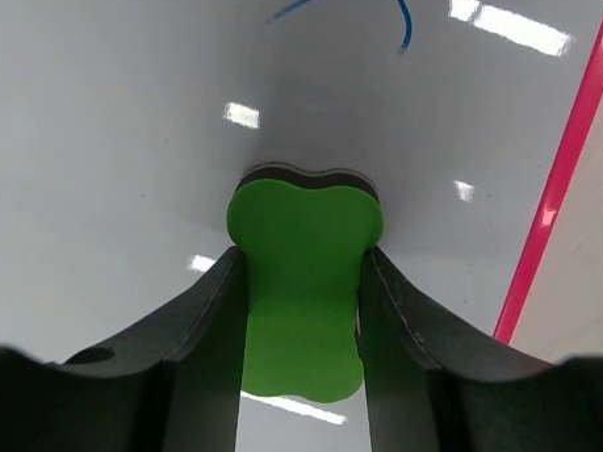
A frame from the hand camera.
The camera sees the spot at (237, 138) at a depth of 14.4 cm.
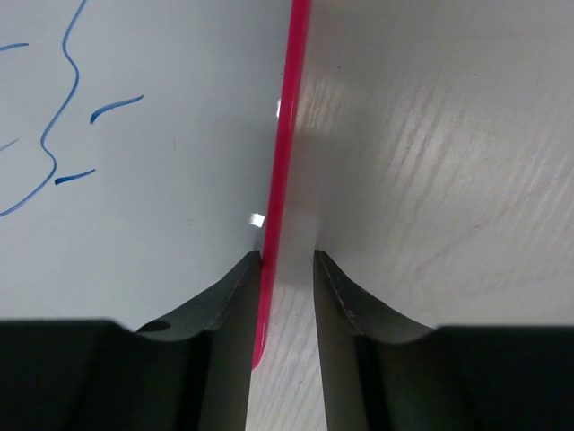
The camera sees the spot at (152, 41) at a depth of 13.5 cm.
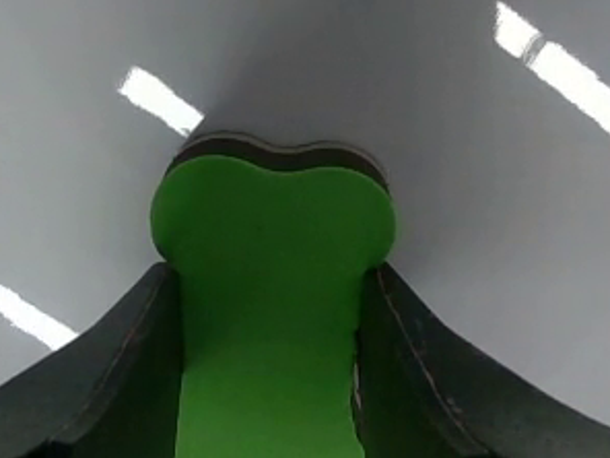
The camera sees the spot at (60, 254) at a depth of 16.2 cm.
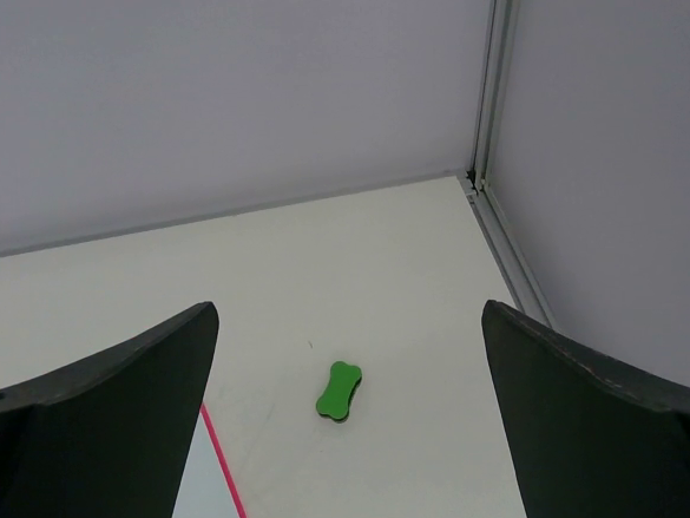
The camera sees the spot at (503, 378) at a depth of 13.2 cm.
